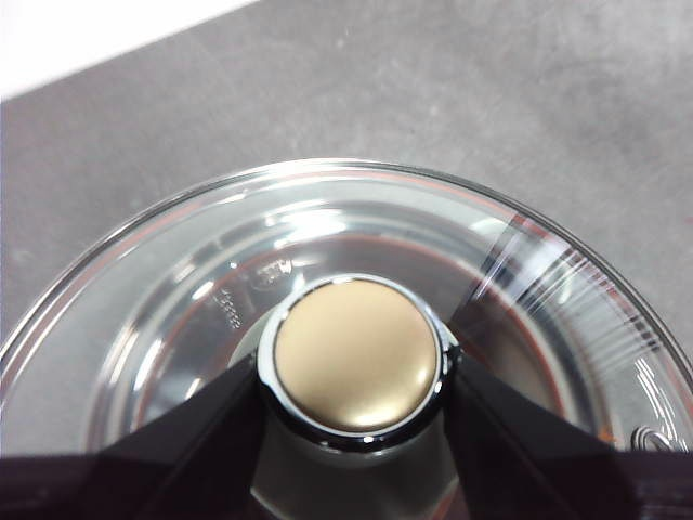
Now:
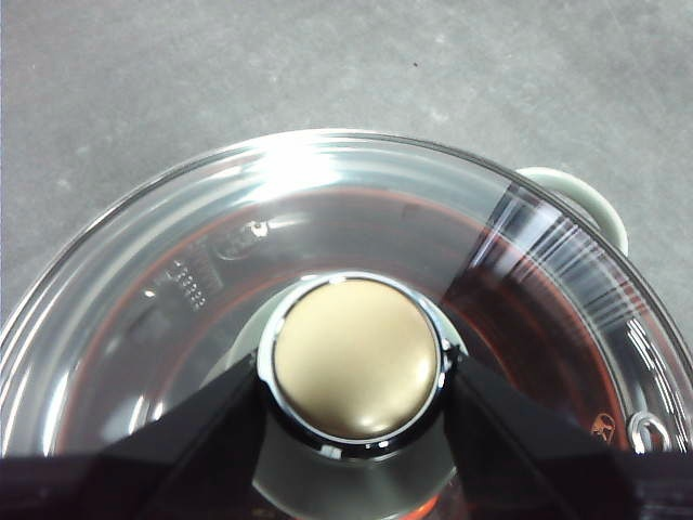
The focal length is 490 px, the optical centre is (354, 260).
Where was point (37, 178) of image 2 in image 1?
[98, 227]
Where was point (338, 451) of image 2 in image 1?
moved
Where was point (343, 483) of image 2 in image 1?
moved
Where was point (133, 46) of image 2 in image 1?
[177, 118]
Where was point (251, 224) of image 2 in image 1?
[279, 262]
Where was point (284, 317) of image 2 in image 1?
moved
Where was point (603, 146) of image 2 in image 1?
[573, 199]
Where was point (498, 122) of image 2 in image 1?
[483, 179]
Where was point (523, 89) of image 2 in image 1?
[504, 151]
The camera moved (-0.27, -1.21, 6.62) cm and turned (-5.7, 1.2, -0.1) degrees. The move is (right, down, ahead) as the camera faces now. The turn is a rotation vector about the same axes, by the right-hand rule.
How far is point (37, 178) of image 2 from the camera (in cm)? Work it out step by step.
In image 1: (98, 227)
Lens distortion: small
Corrected for the turn = (98, 227) rotated by (5.7, -1.2, 0.1) degrees = (82, 176)
Shift in x = 82 - 37 = 45 px
Pixels from centre = 82 - 354 = -272 px
Depth = (focal length * move right - pixels from centre * move ahead) / shift = (490 * (-0.27) - (-272) * 6.62) / 45 = (-132.3 - (-1800.64)) / 45 = 1668.34 / 45 = 37.1 cm
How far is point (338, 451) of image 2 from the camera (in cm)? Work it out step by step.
In image 1: it moved, so can't triangulate
Depth ~ 9.9 cm
